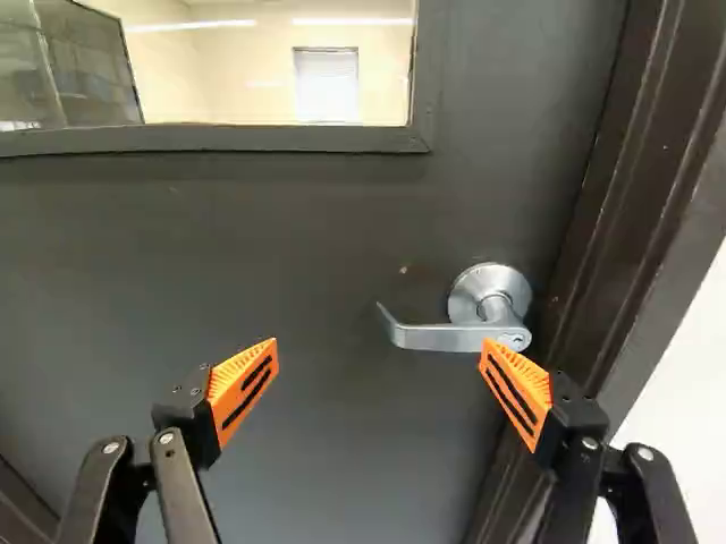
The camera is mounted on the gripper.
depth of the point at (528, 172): 9 in
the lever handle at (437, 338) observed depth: 9 in
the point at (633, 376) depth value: 9 in
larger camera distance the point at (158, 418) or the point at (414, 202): the point at (414, 202)
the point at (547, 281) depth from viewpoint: 11 in
